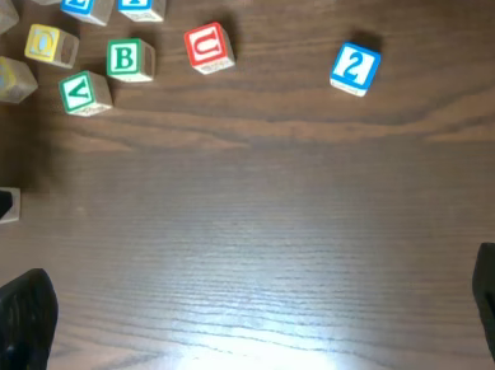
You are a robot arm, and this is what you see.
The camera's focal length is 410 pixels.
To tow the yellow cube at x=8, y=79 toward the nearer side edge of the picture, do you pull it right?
no
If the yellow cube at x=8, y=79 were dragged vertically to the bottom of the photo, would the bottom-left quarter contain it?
yes
